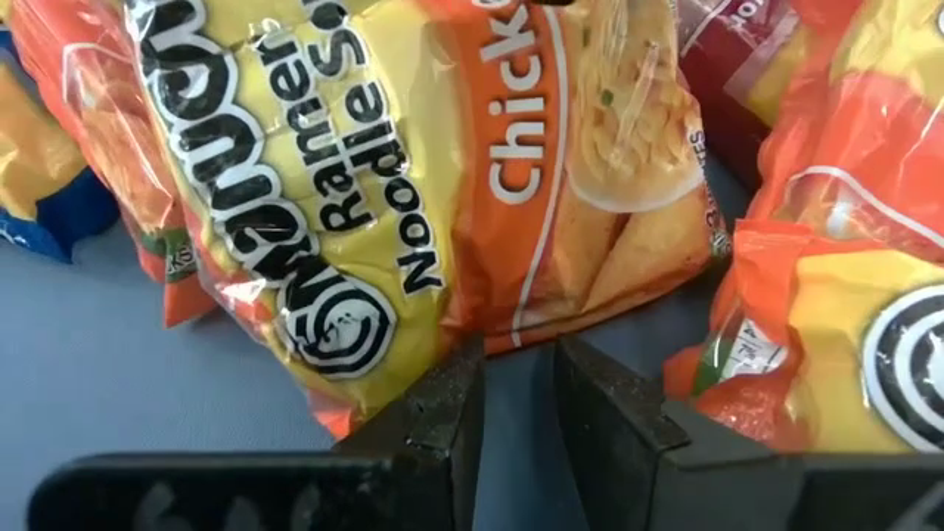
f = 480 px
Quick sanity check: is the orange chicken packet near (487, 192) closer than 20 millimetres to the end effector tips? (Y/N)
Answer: N
